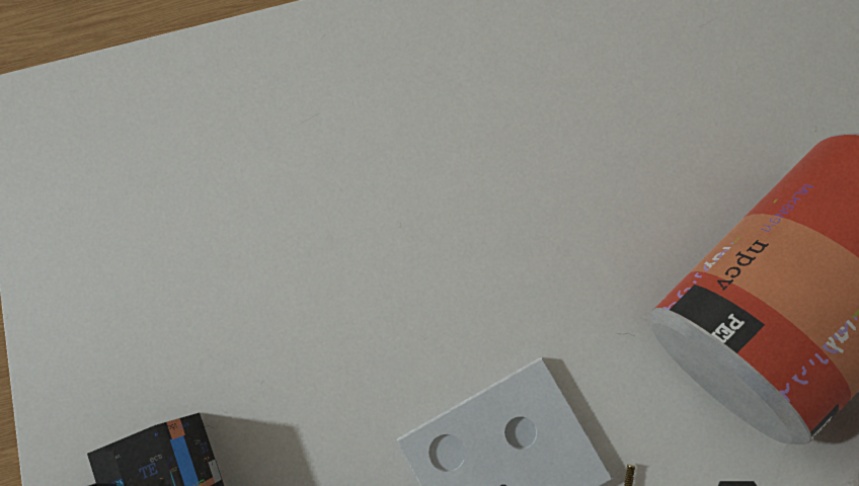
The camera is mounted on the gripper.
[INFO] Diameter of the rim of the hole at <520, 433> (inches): 0.6
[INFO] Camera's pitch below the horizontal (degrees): 81
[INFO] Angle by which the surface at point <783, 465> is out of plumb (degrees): 1
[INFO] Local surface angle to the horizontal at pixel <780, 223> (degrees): 55
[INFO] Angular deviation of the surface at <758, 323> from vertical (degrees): 66
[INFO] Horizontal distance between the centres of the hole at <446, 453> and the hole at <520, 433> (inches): 1.4
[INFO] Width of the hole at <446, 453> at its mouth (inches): 0.7
